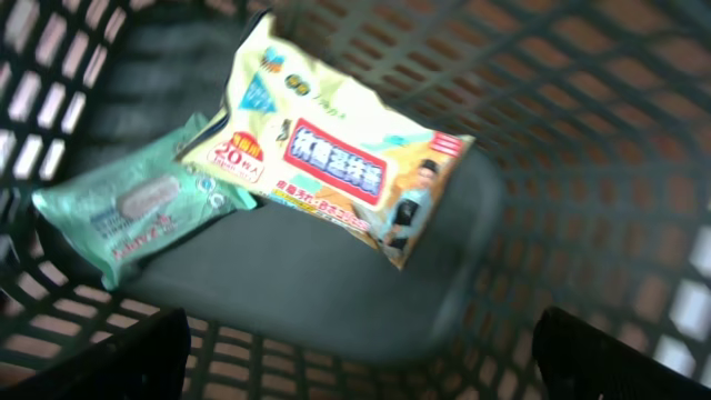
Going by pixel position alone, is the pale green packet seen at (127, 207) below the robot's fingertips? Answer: No.
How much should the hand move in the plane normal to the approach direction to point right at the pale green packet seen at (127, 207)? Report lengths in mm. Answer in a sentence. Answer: To line the gripper up with the pale green packet seen at (127, 207) in its own frame, it should move 163 mm to the left and 43 mm down.
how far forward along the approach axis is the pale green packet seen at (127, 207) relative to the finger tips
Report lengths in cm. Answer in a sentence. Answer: The pale green packet seen at (127, 207) lies ahead of the gripper tips, along the gripper axis, by 15.4 cm.
